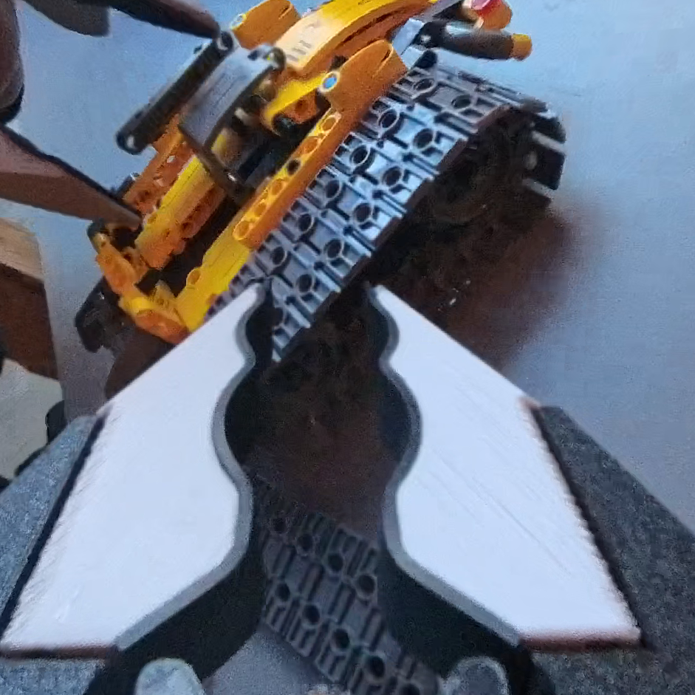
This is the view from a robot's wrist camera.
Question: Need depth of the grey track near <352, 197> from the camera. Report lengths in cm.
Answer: The distance from the camera to the grey track near <352, 197> is 16.0 cm.

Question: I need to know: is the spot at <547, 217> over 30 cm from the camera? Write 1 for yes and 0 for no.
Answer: 0

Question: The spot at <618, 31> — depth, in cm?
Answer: The camera sees the spot at <618, 31> at a depth of 19.4 cm.

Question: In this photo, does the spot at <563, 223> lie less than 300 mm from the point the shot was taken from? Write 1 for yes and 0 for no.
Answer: 1

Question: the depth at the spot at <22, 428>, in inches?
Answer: From where the picture was taken, the spot at <22, 428> is about 63.4 in away.

